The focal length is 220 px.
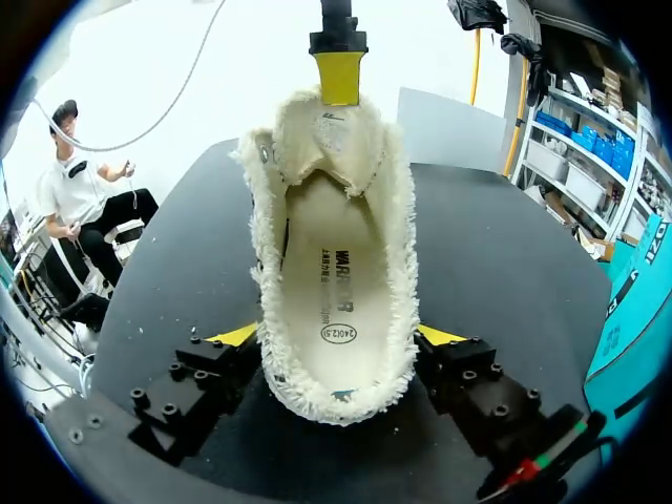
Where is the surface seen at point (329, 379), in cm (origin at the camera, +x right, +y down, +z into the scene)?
(-0.4, 5.6, 8.5)

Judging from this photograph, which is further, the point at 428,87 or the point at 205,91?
the point at 428,87

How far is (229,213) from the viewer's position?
22.6cm

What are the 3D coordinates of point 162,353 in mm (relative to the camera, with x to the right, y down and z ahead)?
(-118, 70, 101)

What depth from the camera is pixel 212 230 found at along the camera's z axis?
0.663 ft

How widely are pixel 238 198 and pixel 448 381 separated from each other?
274mm

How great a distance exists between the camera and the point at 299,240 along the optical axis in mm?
136

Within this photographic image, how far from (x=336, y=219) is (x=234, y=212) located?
0.475 ft

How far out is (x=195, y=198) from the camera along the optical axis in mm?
259

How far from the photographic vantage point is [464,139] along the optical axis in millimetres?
346

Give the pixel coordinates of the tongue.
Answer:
(333, 137)

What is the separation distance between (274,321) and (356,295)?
5.0 centimetres

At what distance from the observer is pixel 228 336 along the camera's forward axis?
0.087 metres

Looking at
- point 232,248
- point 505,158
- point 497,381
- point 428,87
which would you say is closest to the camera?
point 497,381

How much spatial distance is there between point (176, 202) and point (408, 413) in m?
0.356

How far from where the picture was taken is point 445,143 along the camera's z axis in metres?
0.349

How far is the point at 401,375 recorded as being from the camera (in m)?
0.068

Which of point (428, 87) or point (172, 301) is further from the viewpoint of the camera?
point (428, 87)
